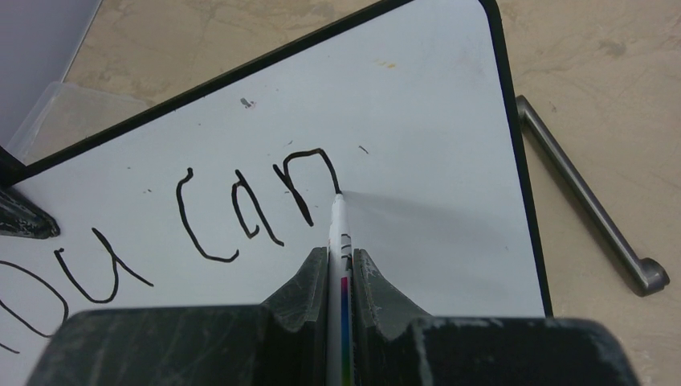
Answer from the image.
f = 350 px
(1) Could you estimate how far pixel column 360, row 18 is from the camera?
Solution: 14.2 cm.
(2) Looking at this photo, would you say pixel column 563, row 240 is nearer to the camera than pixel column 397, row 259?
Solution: No.
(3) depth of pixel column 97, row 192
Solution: 18.5 cm.
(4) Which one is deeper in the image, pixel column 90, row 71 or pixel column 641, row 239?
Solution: Pixel column 90, row 71.
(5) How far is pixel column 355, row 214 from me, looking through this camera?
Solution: 18.6 cm.
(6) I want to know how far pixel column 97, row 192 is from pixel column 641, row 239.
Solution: 39.7 cm.
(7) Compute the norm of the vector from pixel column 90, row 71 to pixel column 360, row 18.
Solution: 56.0 cm.
